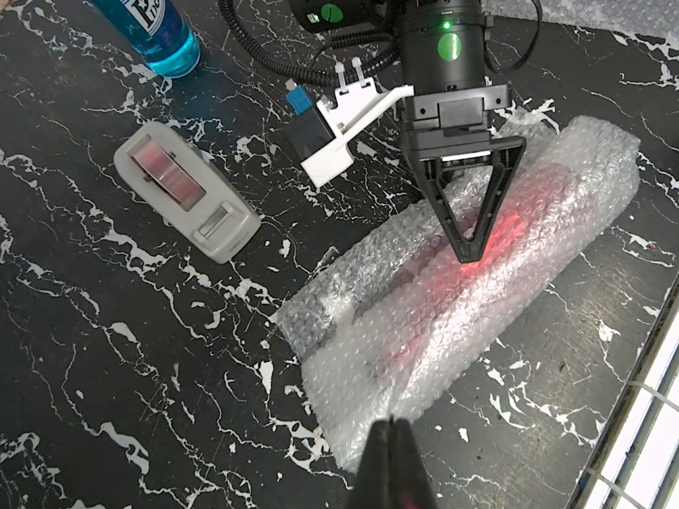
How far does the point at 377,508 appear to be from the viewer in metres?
0.071

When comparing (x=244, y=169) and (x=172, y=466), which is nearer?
(x=172, y=466)

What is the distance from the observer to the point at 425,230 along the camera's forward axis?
0.330 m

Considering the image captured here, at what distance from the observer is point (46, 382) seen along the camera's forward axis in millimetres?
362

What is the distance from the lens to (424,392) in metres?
0.265

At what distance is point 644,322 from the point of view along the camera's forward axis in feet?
0.972

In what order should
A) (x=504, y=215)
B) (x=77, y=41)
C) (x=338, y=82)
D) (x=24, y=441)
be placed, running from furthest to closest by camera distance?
(x=77, y=41) → (x=24, y=441) → (x=504, y=215) → (x=338, y=82)

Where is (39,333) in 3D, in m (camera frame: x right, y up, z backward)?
(-0.249, -0.060, -0.372)

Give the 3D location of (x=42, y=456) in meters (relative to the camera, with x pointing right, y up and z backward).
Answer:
(-0.228, -0.147, -0.352)

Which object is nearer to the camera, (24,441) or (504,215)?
(504,215)

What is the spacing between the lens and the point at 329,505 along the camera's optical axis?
1.020 ft

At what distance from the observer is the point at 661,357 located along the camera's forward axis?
28.9 cm

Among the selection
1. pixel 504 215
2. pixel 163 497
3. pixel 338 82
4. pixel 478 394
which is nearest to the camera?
pixel 338 82

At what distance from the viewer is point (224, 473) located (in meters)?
0.327

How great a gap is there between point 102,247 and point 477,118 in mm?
341

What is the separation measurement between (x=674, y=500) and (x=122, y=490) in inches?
16.48

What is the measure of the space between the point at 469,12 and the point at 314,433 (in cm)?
29.9

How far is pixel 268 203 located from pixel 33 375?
229 millimetres

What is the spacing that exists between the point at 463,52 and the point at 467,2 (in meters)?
0.025

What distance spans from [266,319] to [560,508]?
266mm

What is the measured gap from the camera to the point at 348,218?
35.2 cm

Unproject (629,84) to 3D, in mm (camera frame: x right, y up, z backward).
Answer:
(286, 156, -335)

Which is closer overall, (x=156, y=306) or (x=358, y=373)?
(x=358, y=373)
